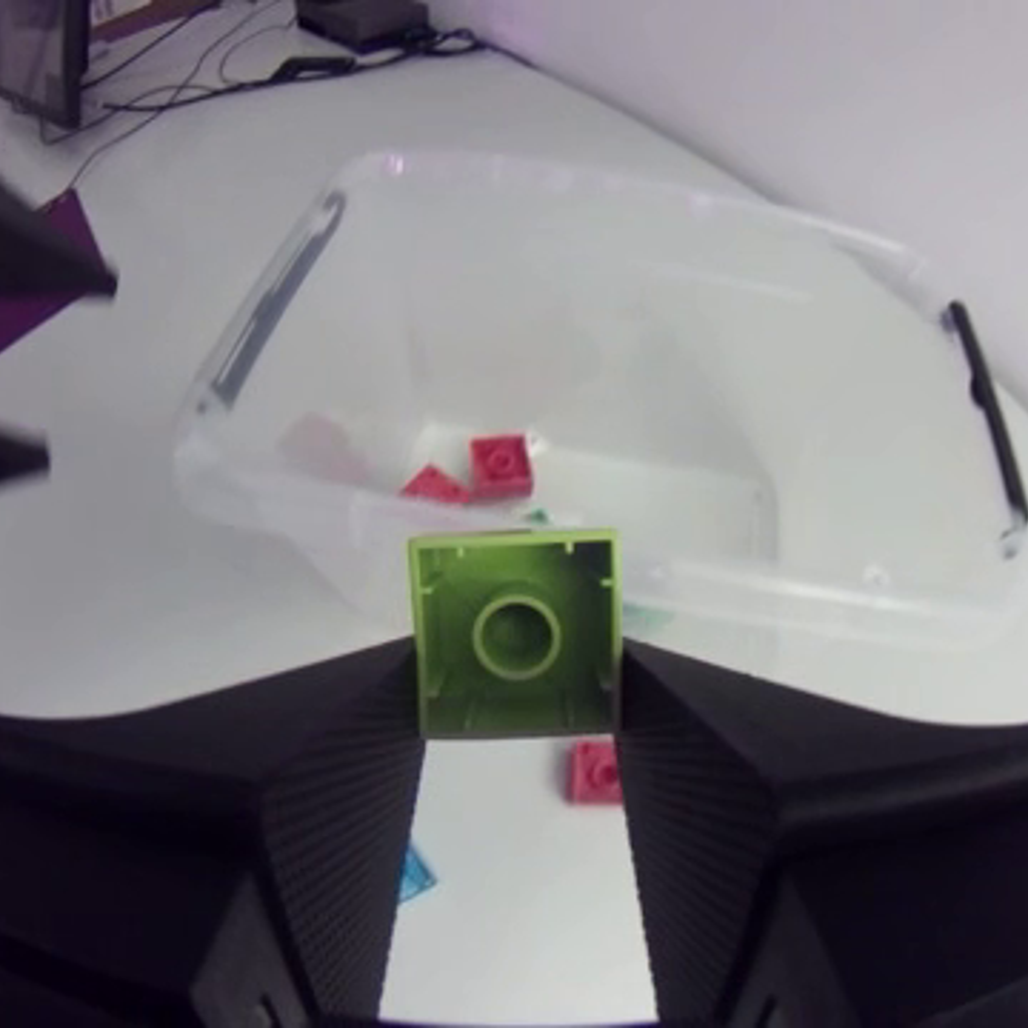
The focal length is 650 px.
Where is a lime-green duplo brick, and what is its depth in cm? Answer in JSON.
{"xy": [518, 643], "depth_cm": 10.4}
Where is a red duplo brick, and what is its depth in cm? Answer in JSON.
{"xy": [501, 452], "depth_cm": 36.3}
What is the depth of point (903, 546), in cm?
24.0
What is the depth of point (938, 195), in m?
0.43
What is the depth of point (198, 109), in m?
0.66
